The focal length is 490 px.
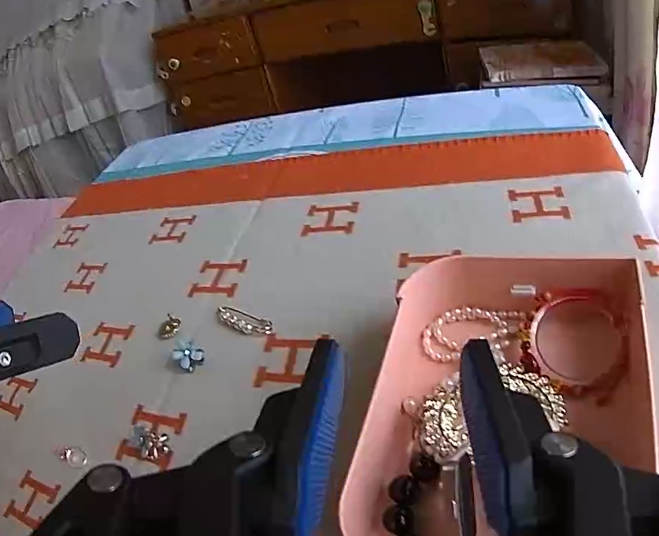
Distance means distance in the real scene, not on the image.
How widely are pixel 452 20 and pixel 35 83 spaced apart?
1.406 meters

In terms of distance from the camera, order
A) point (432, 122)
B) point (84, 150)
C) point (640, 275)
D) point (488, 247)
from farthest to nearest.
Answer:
1. point (84, 150)
2. point (432, 122)
3. point (488, 247)
4. point (640, 275)

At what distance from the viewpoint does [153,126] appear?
1.457 metres

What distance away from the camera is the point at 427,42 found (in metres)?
1.111

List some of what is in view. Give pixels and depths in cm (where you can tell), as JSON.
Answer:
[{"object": "pink tray", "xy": [375, 418], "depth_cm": 21.5}, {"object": "red bangle", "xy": [580, 339]}]

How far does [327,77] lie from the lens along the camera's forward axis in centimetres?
138.0

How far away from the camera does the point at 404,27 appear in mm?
1060

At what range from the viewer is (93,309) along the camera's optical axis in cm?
41.0

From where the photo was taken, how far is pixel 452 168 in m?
0.422

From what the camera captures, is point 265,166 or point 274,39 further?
point 274,39

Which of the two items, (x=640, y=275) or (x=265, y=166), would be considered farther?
(x=265, y=166)

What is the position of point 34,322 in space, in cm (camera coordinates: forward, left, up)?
(16.2, 11.6, -2.3)

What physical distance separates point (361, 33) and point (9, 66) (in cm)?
138.0

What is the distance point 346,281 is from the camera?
0.350 metres

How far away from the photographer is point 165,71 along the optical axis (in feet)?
4.332

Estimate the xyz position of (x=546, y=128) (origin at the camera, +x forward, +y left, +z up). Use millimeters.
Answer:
(434, -216, 139)

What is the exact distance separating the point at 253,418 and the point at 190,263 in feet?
0.600

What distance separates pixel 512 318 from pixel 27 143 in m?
1.814
